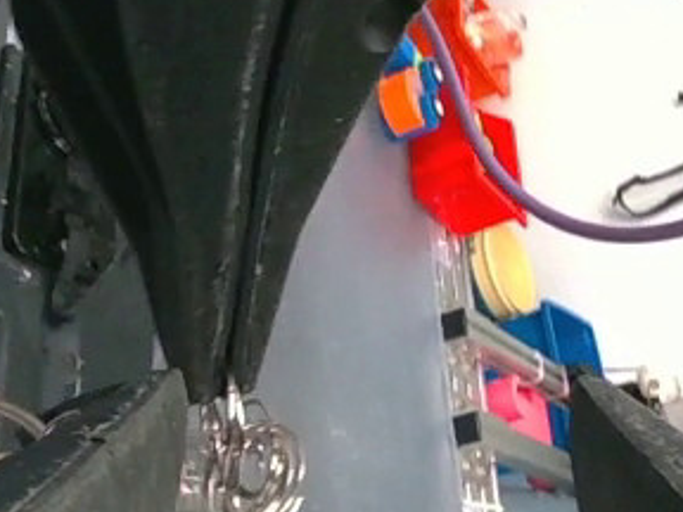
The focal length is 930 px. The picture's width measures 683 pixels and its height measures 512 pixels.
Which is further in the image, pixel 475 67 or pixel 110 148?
pixel 475 67

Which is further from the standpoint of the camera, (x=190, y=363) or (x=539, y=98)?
(x=539, y=98)

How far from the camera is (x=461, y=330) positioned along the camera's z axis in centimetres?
92.8

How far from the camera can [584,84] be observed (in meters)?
2.778

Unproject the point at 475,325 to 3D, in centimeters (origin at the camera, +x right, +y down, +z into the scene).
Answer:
(13.7, 7.2, 94.3)

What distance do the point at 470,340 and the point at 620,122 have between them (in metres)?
1.942

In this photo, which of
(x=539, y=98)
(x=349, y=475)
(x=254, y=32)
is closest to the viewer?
(x=254, y=32)

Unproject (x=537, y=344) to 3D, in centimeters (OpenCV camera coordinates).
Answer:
(47.2, 21.5, 221.6)

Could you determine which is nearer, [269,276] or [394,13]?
[394,13]

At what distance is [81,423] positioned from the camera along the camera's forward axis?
116 millimetres

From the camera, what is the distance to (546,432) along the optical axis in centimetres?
105.4

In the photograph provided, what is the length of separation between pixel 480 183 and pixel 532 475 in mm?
325

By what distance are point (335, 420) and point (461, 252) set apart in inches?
14.43

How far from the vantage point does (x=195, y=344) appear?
0.507 feet

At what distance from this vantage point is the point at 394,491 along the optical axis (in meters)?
0.747

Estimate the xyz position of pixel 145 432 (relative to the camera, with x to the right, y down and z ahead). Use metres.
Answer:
(-0.026, 0.024, 0.125)

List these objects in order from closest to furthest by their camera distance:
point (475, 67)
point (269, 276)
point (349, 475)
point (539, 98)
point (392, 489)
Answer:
1. point (269, 276)
2. point (349, 475)
3. point (392, 489)
4. point (475, 67)
5. point (539, 98)

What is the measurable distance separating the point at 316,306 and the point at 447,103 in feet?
1.078

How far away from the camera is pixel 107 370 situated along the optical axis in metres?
0.528

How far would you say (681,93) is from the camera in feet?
8.601

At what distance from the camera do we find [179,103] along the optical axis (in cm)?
12.4

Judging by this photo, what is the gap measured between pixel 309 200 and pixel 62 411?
38.0cm

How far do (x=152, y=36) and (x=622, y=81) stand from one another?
278.9 cm
